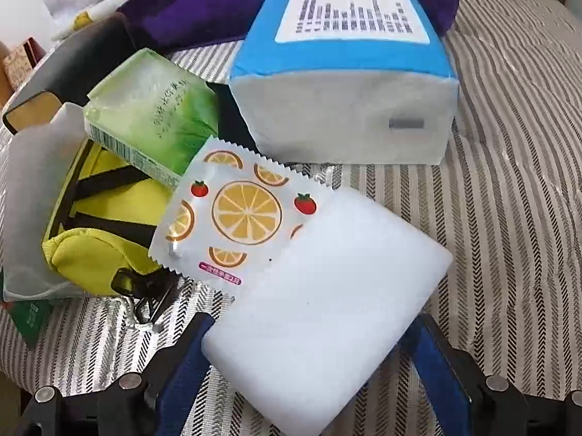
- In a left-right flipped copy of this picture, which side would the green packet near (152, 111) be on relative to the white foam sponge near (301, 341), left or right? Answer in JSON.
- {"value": "right"}
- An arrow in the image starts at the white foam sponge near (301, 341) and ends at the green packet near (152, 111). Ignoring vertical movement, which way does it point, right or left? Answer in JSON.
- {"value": "left"}
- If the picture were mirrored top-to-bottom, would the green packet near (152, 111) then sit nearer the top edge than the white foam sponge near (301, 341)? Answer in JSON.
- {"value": "no"}
